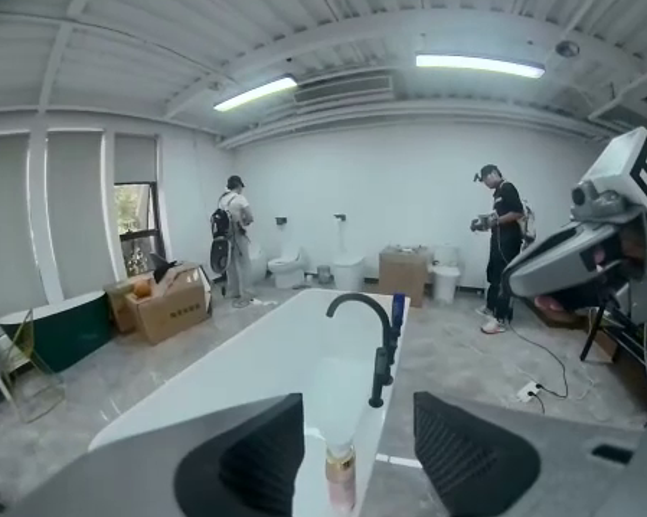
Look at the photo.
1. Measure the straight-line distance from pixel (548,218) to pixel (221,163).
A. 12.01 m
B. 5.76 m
B.
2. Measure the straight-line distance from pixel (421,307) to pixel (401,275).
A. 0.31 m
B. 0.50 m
B.
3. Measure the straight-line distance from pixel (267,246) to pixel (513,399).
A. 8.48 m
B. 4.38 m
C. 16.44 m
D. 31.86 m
B.
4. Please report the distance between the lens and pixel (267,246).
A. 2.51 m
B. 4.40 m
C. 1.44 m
B.
